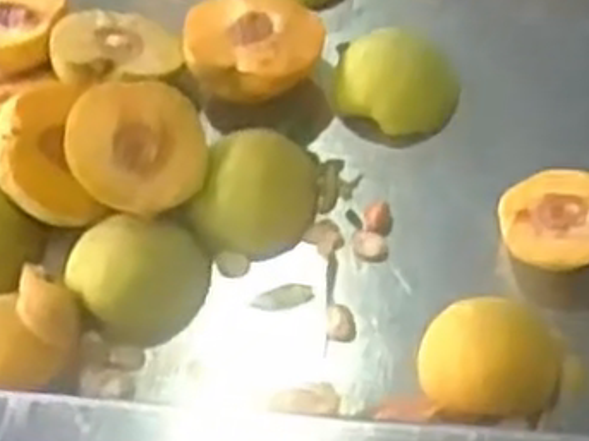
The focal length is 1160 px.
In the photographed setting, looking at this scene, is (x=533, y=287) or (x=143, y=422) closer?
(x=143, y=422)

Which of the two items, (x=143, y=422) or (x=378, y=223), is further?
(x=378, y=223)

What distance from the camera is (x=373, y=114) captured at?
0.537m

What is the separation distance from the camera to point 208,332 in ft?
1.660

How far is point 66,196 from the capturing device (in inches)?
20.42

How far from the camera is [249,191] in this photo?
0.516 metres

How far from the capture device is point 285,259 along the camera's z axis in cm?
51.5

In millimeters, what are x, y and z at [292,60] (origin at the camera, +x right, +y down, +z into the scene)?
(-1, -74, 540)

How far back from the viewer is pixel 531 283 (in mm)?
496

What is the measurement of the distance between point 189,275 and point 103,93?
8.7 centimetres

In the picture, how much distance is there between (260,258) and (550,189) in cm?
13.0

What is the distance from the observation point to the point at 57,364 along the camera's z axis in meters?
0.498

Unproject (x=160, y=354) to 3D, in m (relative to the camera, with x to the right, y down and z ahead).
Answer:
(-0.055, 0.056, 0.502)

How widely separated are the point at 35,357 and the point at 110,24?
0.546 feet

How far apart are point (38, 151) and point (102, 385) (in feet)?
0.340

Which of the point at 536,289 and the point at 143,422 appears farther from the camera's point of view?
the point at 536,289

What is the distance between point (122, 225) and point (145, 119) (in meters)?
0.047

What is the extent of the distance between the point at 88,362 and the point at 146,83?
0.403 feet

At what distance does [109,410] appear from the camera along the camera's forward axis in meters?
0.439

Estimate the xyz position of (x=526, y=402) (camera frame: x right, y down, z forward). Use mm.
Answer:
(92, 72, 456)

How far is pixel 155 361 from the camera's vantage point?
1.643ft
